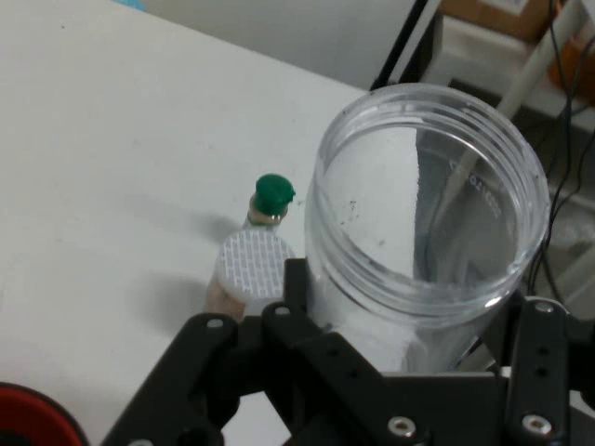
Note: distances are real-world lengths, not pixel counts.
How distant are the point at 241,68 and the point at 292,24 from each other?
33.6 cm

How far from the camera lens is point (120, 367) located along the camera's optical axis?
48.1 cm

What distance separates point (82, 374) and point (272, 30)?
810mm

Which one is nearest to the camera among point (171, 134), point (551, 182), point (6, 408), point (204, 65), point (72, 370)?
point (6, 408)

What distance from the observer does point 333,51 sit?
111.9 centimetres

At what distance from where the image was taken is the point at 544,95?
47.70 inches

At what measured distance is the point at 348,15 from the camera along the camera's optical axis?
1.06m

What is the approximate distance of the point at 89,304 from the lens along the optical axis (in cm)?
50.9

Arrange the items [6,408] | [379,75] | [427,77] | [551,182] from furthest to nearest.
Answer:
[551,182], [427,77], [379,75], [6,408]

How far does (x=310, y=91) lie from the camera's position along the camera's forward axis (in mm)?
807

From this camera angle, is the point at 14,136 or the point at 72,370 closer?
the point at 72,370

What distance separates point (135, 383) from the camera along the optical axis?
47.7 cm

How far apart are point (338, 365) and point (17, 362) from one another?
1.405 feet

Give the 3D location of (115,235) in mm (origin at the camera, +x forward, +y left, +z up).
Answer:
(562, 182, -13)

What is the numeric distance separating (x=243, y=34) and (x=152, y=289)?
2.361 feet

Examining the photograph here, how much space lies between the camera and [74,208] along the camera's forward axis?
0.57 meters

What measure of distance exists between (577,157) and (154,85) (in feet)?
3.83

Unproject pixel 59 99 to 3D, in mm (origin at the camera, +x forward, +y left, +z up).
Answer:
(656, 275, 142)

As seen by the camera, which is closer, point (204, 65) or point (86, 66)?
point (86, 66)

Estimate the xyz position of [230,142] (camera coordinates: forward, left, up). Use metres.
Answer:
(0.694, 0.084, 0.099)

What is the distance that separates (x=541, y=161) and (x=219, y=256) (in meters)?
1.18

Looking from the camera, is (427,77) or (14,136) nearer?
(14,136)

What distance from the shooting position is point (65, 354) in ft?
1.56
